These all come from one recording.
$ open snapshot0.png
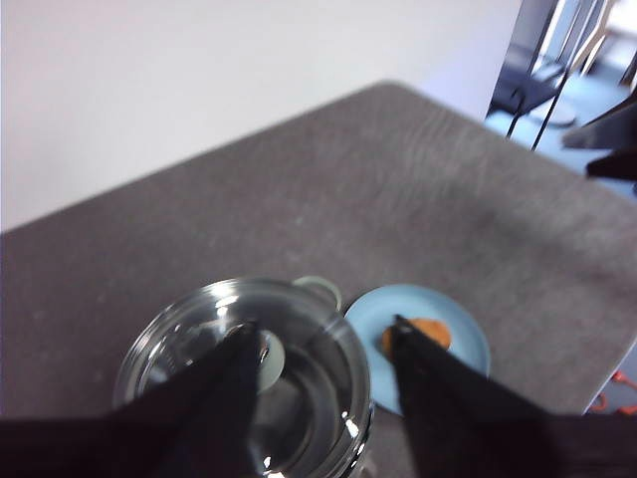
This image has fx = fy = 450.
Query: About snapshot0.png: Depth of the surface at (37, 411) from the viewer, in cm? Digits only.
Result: 54.0
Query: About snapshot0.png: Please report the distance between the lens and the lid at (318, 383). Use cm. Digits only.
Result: 50.7
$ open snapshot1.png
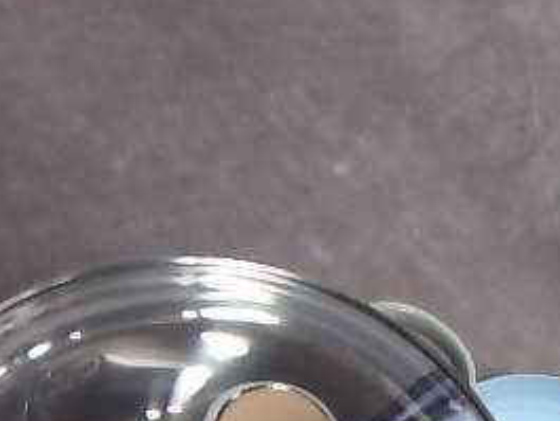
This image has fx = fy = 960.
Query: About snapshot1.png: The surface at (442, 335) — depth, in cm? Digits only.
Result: 47.2
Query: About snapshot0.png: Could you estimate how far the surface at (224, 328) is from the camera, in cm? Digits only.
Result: 50.9
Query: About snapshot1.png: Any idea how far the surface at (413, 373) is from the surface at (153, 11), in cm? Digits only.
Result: 45.5
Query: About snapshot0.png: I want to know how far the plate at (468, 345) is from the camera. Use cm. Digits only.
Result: 62.6
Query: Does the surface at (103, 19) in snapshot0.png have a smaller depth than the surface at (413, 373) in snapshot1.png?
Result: No.
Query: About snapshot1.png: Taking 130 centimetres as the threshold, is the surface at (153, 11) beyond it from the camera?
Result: No.
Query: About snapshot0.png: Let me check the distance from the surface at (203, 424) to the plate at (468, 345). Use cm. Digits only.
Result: 59.4
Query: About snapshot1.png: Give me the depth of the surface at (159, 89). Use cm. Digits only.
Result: 71.3
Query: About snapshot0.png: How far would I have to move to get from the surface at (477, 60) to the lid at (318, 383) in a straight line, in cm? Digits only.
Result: 138.6
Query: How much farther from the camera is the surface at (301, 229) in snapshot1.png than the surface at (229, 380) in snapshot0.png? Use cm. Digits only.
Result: 55.0
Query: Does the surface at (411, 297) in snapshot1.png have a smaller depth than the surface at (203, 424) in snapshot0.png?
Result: No.
